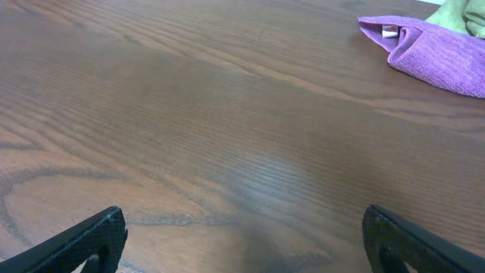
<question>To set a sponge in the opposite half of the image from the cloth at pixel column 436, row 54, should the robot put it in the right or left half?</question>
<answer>Left.</answer>
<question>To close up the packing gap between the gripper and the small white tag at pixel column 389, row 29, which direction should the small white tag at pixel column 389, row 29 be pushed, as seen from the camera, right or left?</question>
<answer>Left.</answer>
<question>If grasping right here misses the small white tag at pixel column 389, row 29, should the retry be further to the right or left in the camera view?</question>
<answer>Right.</answer>
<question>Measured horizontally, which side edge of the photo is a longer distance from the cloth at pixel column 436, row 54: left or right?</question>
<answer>Left.</answer>
